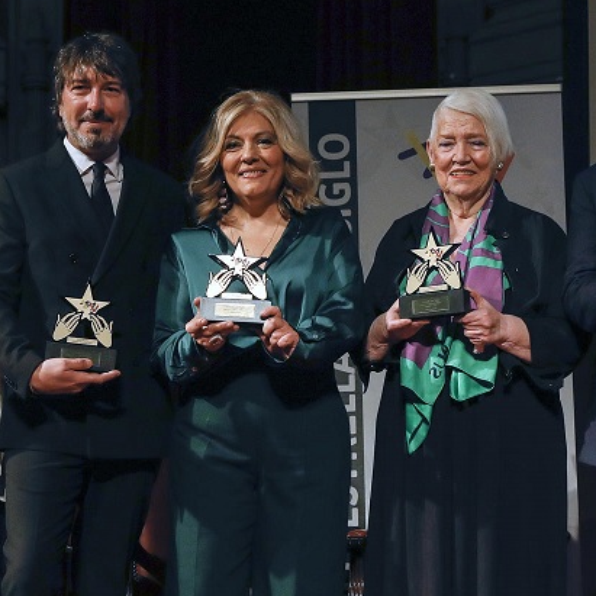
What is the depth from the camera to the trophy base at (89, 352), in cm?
320.9
